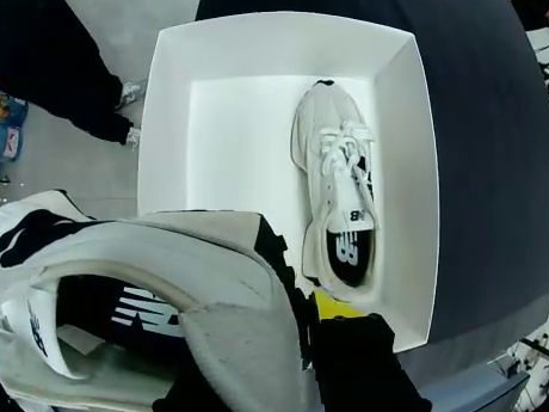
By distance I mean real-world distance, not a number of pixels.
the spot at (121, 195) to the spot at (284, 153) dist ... 114.3 cm
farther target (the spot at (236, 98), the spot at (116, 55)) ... The spot at (116, 55)
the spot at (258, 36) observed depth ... 25.7 cm
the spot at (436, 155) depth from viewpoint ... 22.0 cm
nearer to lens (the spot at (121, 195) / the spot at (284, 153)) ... The spot at (284, 153)
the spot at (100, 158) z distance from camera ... 115.4 cm
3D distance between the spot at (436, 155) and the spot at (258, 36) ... 24.8 cm
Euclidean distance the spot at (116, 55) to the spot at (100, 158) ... 63.2 cm
